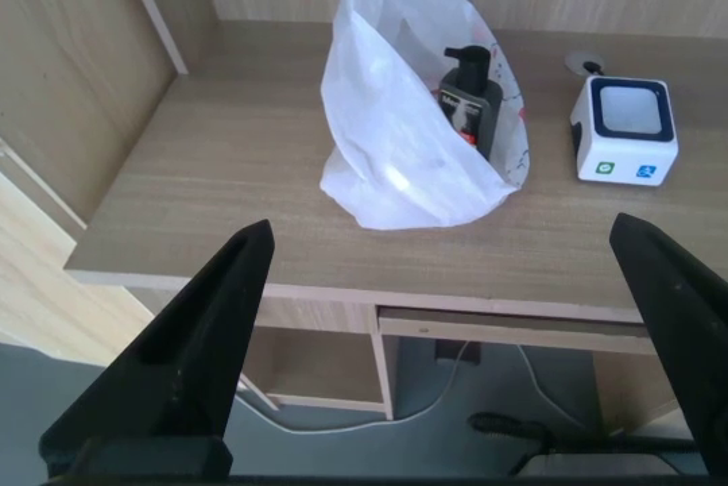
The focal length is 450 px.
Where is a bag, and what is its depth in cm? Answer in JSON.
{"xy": [409, 177], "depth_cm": 42.1}
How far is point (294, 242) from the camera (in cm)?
45.3
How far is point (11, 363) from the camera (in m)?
1.171
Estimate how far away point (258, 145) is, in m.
0.534
